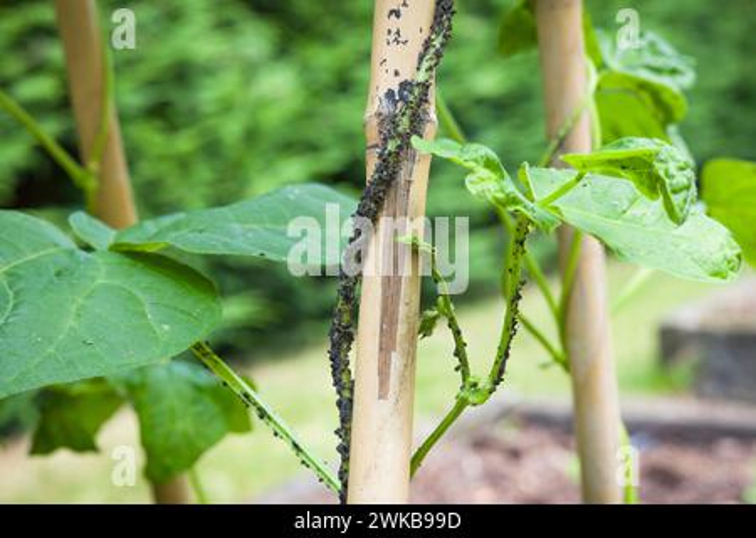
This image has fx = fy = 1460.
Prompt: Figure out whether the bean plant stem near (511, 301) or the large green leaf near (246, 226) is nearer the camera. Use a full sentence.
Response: Between the large green leaf near (246, 226) and the bean plant stem near (511, 301), the one closer to the camera is the bean plant stem.

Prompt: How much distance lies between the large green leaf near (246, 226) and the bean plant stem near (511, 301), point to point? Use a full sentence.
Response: A straight line from the large green leaf near (246, 226) to the bean plant stem near (511, 301) would be 0.133 m long.

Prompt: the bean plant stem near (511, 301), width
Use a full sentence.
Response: Width-wise, the bean plant stem near (511, 301) comes in at 0.003 m.

